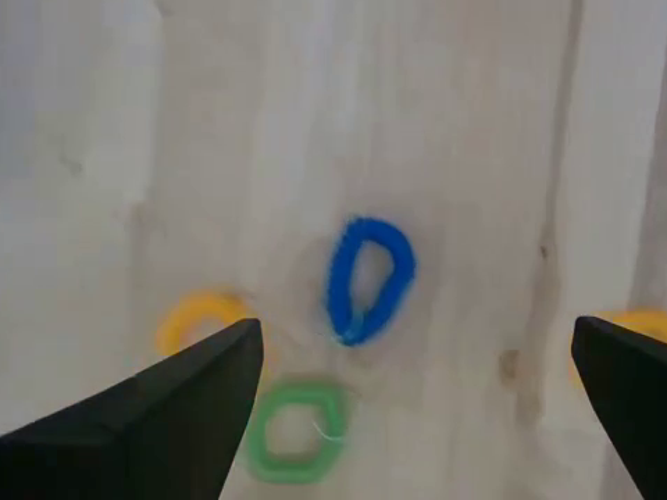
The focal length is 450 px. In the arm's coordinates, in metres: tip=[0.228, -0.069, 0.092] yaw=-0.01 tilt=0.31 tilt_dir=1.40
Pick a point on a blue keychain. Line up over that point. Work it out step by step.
Blue keychain: at (368, 278)
Where the gripper would land: (383, 287)
Offset right in the image: about -0.006 m
Offset up in the image: about 0.004 m
Image right, in the arm's axes = (cos(yaw), sin(yaw)) = (cos(-0.01), sin(-0.01)) = (1.000, -0.010)
Image up, in the arm's axes = (-sin(yaw), cos(yaw)) = (0.010, 1.000)
Move = offset right * image right + offset up * image up = -0.006 * (1.000, -0.010) + 0.004 * (0.010, 1.000) = (-0.006, 0.004) m
New position = tip + move = (0.228, -0.069) + (-0.006, 0.004) = (0.222, -0.065) m
Distance to move = sqrt((-0.006)^2 + 0.004^2) = 0.007 m
Lined up before moving (within 0.02 m)? 0.007 < 0.02, so yes
